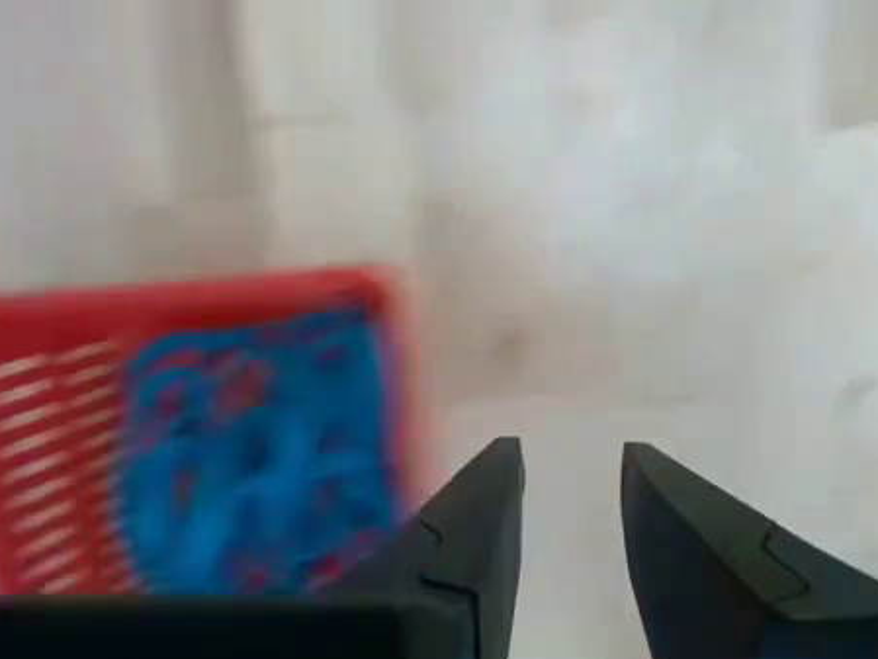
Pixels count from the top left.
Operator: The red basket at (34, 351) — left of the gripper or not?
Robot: Yes.
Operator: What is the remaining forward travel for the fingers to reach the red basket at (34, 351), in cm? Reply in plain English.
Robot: Depth-wise, along the approach, the red basket at (34, 351) lies in front of the fingers by 6.5 cm.
